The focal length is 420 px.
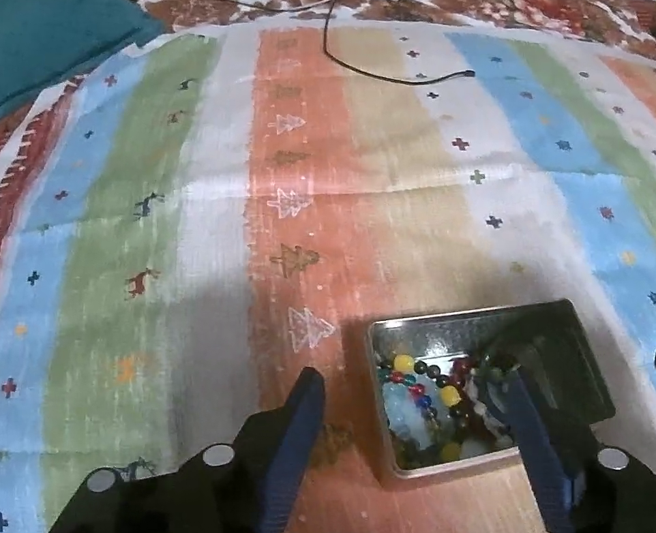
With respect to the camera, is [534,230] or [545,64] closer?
[534,230]

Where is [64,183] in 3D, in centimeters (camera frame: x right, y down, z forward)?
(-31.8, -9.6, 42.0)

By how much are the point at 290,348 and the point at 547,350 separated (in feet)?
0.611

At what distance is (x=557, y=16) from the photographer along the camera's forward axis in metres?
0.723

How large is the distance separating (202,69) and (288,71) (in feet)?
0.436

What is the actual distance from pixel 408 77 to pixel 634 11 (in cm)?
85.3

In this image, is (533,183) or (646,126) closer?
(533,183)

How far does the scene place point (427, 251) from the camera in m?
0.355

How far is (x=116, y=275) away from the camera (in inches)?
13.48

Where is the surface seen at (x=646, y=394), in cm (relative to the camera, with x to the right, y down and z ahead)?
(25.1, 10.6, 25.4)

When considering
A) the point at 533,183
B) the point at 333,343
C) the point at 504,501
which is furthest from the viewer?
the point at 533,183

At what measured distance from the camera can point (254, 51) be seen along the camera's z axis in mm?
570

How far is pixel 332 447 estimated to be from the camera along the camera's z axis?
253mm

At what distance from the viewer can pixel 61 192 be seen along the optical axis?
410 mm

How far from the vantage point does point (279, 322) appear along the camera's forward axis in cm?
30.8

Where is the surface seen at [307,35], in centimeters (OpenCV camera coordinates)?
(-4.9, -36.8, 60.4)

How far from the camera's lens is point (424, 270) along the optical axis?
1.128ft

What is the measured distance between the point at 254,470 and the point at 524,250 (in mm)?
341

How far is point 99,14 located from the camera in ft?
1.938

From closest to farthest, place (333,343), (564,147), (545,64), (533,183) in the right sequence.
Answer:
(333,343) → (533,183) → (564,147) → (545,64)

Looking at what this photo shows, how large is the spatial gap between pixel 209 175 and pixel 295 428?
0.351 m

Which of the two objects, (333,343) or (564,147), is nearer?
(333,343)

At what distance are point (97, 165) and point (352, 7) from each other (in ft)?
1.778
